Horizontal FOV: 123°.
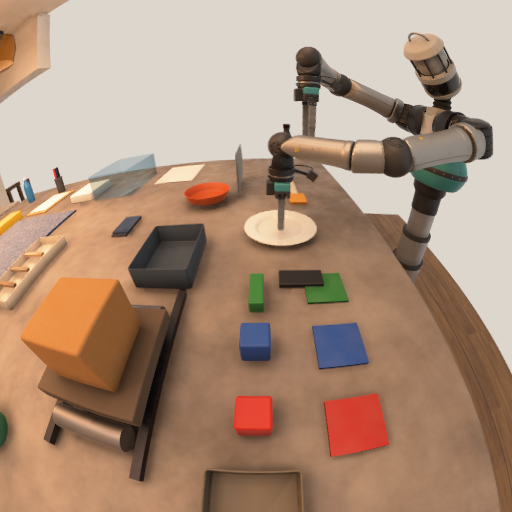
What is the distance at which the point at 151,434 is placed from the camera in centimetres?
26.1

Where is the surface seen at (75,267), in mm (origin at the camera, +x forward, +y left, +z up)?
(603, 566, -36)

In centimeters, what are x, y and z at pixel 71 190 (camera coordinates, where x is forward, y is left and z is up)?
(135.2, 135.9, 48.2)

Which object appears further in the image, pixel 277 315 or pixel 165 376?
pixel 277 315

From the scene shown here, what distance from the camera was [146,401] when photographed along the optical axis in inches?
10.54

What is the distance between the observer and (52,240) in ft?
2.338

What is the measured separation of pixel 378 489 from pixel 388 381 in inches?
7.25

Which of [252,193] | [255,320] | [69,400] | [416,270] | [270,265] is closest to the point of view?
[69,400]

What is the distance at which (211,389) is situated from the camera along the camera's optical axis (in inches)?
13.22

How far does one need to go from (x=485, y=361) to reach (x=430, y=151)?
5.862ft

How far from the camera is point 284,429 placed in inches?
11.00

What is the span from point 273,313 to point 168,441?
0.304 m

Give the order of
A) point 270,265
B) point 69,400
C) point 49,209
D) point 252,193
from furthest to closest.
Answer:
point 49,209 → point 252,193 → point 270,265 → point 69,400

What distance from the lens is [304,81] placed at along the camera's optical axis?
0.500m

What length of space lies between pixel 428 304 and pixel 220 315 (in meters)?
1.881

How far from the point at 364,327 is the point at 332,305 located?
0.272ft

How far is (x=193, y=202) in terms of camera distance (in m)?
0.851

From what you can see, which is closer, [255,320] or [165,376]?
[165,376]

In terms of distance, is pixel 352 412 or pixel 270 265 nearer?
pixel 352 412

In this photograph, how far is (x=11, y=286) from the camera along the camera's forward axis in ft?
1.561

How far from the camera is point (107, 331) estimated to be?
25.6 cm

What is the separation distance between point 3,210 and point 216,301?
8.131ft

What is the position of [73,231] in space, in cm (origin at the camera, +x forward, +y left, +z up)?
(80.4, 77.1, 10.4)
